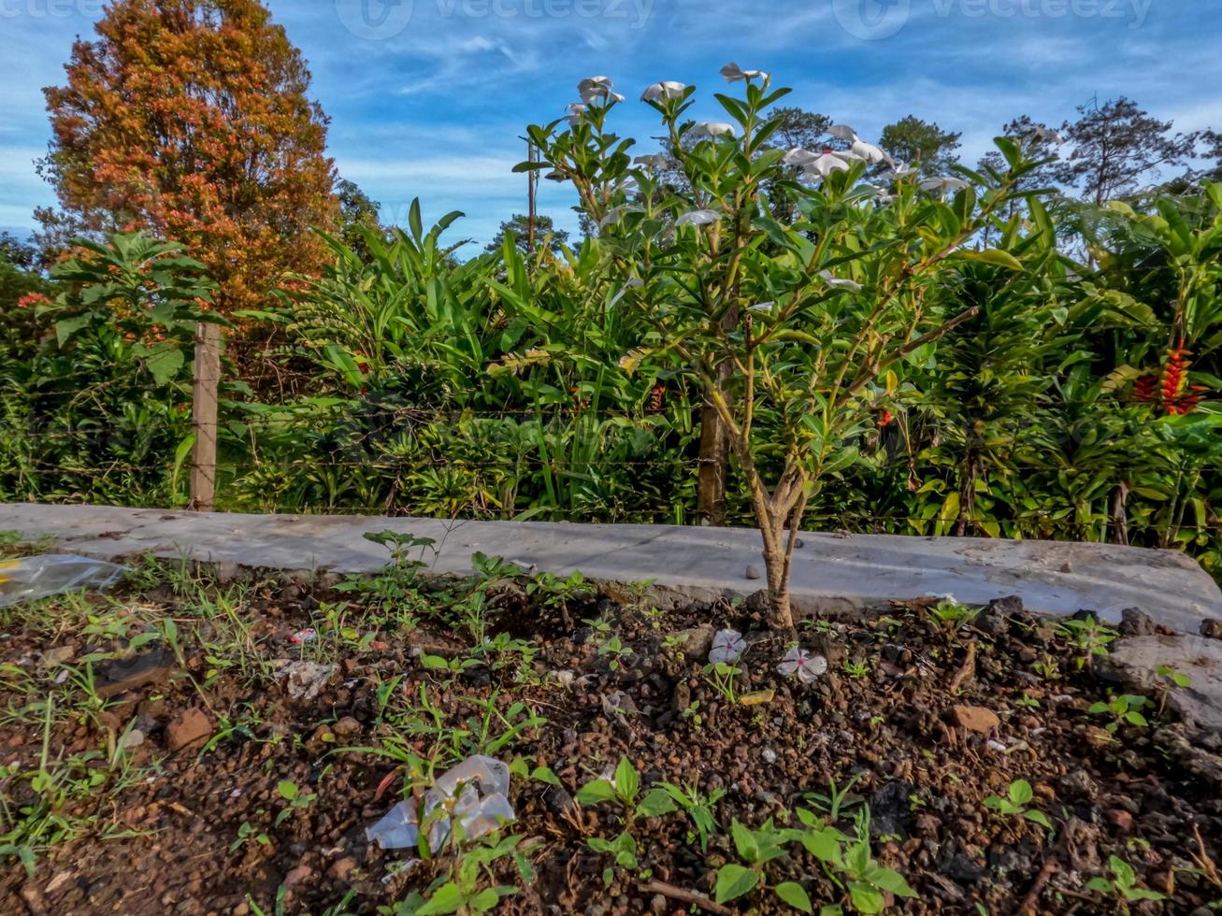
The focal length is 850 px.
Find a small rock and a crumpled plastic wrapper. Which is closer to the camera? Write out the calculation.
Small rock: pixel (136, 672), depth ≈ 95.2 cm
Crumpled plastic wrapper: pixel (462, 807), depth ≈ 72.9 cm
Compare the depths: 72.9 < 95.2
Answer: crumpled plastic wrapper
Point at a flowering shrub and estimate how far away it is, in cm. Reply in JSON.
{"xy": [783, 279], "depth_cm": 87.0}
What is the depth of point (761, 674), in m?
0.900
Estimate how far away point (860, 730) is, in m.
0.828
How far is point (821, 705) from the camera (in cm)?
86.0
